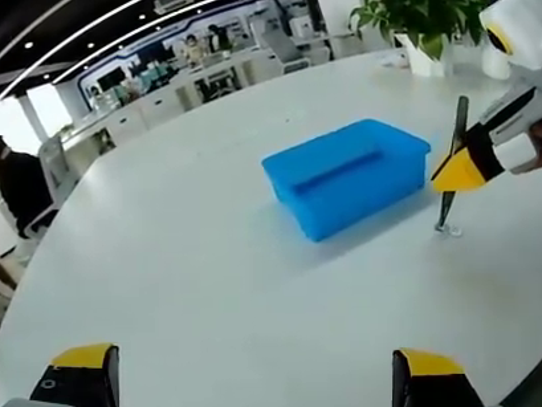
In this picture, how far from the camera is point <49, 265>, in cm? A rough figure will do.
It's roughly 42 cm from the lens.
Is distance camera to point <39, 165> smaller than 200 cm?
Yes
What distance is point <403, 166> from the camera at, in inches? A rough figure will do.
Point <403, 166> sits about 11 in away.
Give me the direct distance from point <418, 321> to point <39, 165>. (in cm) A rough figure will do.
I'd say 175 cm.
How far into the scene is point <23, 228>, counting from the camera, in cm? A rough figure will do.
Approximately 117 cm.
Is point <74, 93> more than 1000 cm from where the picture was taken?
No
